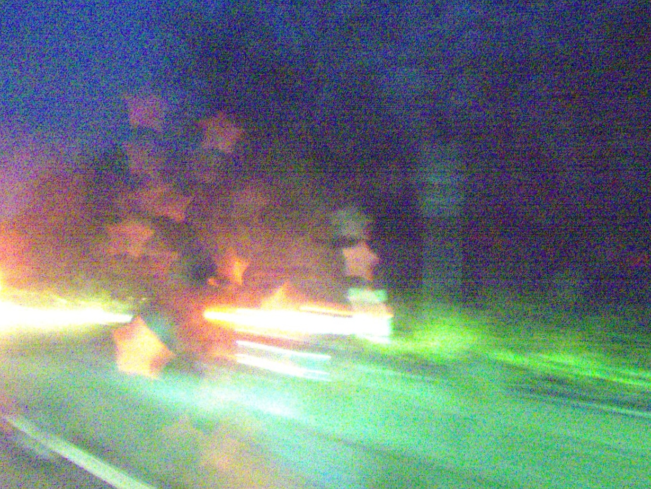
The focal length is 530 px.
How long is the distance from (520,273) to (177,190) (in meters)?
18.5

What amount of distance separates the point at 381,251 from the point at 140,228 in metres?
16.1

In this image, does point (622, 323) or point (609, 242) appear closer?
point (622, 323)

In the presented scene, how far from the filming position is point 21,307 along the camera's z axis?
60.5ft

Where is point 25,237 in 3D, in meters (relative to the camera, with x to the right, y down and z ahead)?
(-23.78, -0.51, 45.55)

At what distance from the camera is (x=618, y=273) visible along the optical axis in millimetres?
9993

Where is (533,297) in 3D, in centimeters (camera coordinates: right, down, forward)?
(425, 105, 1033)

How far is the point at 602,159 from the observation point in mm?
11353

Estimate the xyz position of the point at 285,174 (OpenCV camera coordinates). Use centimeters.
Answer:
(-125, -225, 1781)

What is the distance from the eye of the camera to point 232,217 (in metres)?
20.2

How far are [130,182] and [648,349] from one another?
109 ft

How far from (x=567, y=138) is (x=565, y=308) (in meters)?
3.51

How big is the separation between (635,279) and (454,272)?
4312mm

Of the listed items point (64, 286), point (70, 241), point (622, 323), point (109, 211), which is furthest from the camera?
point (70, 241)

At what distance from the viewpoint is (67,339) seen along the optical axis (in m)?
10.6

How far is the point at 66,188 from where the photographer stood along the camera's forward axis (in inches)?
1559

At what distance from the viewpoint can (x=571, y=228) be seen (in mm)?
11821

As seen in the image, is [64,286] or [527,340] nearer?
[527,340]

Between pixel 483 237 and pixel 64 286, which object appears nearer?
pixel 483 237

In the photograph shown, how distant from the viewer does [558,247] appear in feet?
36.8

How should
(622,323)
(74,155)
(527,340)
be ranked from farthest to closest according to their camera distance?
(74,155)
(527,340)
(622,323)

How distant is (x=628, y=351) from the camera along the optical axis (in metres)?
8.04

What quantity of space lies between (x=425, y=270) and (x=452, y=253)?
823mm
